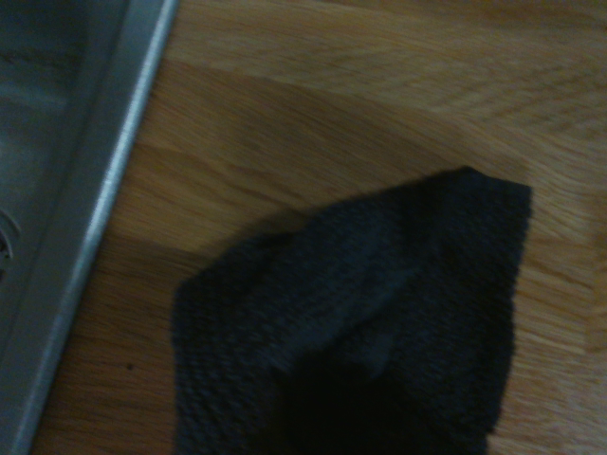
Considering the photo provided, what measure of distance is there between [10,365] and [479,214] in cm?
23.0

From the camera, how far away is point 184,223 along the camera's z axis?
0.957 feet

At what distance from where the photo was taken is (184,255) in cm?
28.8

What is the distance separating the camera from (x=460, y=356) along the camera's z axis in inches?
9.69

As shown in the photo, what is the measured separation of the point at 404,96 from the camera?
11.67 inches

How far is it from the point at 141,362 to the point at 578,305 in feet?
0.67

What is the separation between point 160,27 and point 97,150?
7.5 centimetres

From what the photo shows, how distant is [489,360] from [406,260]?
5.5cm

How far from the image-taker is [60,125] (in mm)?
301

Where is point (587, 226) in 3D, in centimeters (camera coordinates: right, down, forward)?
(13.2, 0.2, 27.1)

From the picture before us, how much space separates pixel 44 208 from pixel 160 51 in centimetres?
10.2

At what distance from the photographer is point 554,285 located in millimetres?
266

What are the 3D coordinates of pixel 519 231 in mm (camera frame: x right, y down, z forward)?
(100, 4, 270)

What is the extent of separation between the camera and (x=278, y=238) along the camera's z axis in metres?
0.28

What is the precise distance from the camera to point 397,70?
11.82 inches

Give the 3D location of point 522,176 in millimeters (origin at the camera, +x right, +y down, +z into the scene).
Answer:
(105, -22, 280)

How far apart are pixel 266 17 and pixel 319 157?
87 millimetres

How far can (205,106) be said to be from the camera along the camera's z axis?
0.31m
